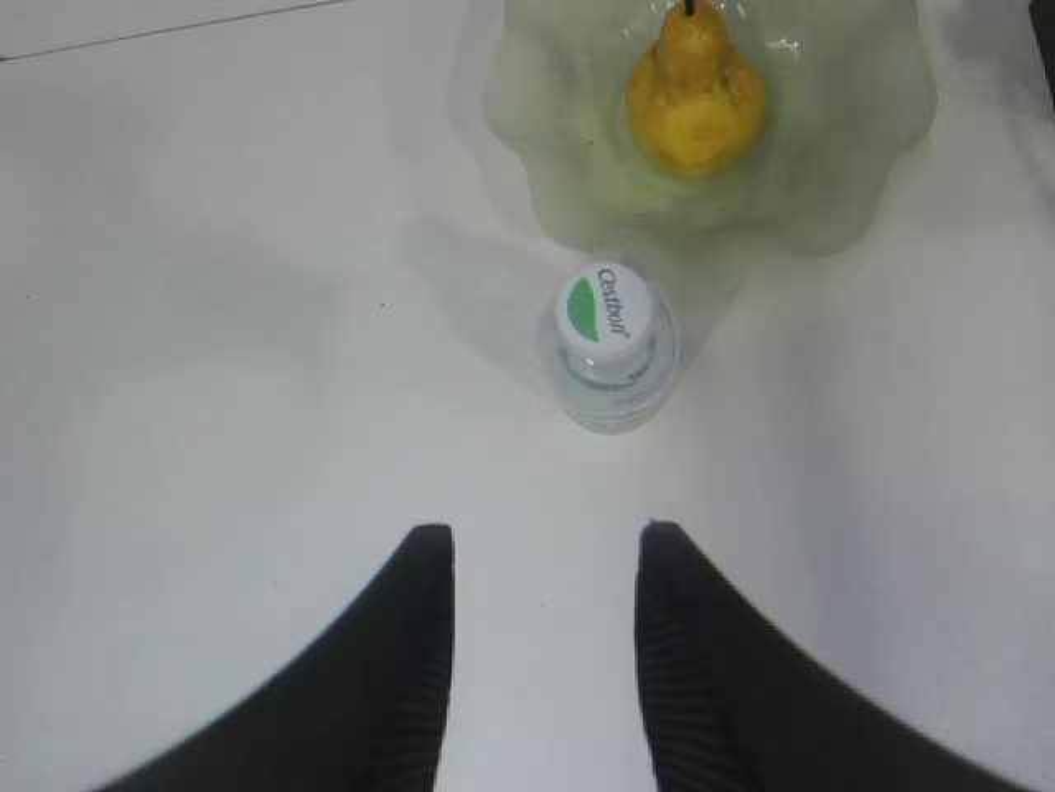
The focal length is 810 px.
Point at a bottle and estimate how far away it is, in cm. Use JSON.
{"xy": [610, 342], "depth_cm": 26.1}
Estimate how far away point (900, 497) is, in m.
0.41
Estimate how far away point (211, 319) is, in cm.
46.6
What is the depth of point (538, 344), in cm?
44.3
